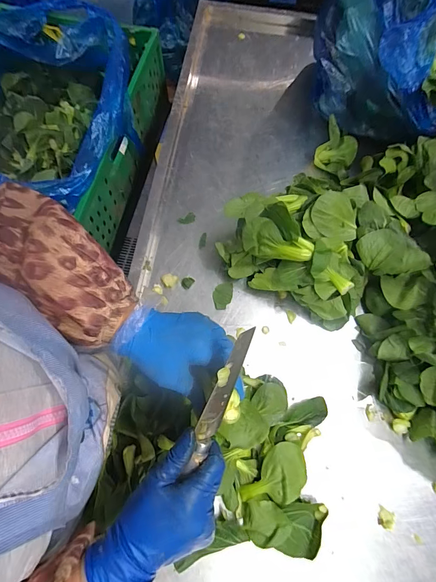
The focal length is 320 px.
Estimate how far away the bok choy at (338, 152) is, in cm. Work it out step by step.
Edges: (335, 119), (314, 166)
Physical span ≈ 9.0 cm
Apparent span = √((335 - 314)² + (166 - 119)²) = 51 px
Depth = focal length × physical span / apparent span = 320 × 9.0 / 51 = 56.5 cm
